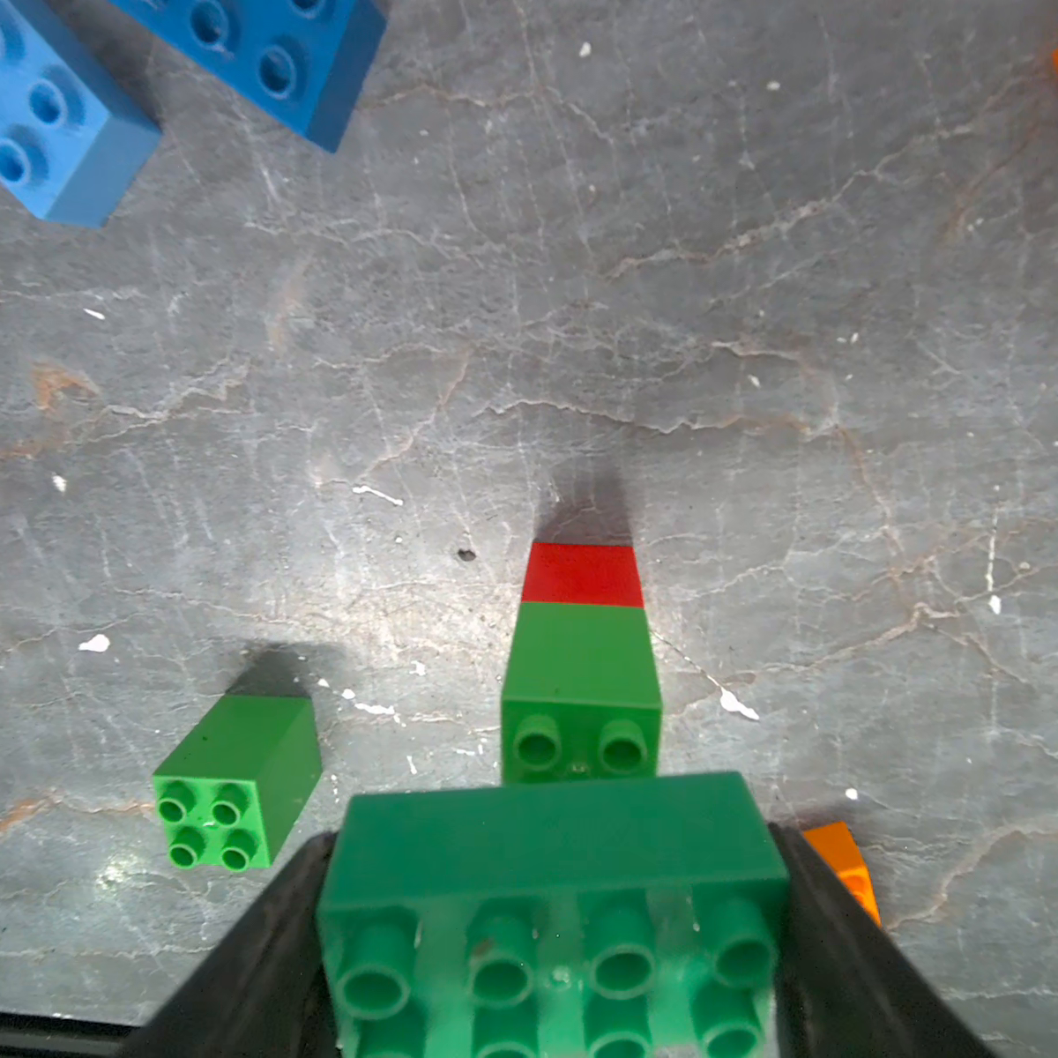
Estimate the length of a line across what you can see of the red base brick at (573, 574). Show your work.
Actual size: about 3.2 cm
Endpoints: (526, 572), (639, 577)
Size in pixels = sqrt((639 - 526)^2 + (577 - 572)^2) = 113 px
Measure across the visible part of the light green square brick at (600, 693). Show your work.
Actual size: about 3.2 cm
Endpoints: (502, 693), (660, 693)
Size in pixels = 660 - 502 = 158 px
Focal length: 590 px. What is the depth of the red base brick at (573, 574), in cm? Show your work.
Depth = focal length * actual size / size in pixels = 590 * 3.2 / 113 = 16.7 cm
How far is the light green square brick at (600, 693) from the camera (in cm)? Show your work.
Depth = focal length * actual size / size in pixels = 590 * 3.2 / 158 = 11.9 cm
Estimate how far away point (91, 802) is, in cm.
22.8
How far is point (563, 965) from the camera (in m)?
0.080
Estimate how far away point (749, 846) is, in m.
0.083
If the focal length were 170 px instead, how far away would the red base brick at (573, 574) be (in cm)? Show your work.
Depth = focal length * actual size / size in pixels = 170 * 3.2 / 113 = 4.8 cm
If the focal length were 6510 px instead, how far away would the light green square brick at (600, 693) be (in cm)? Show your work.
Depth = focal length * actual size / size in pixels = 6510 * 3.2 / 158 = 131.8 cm
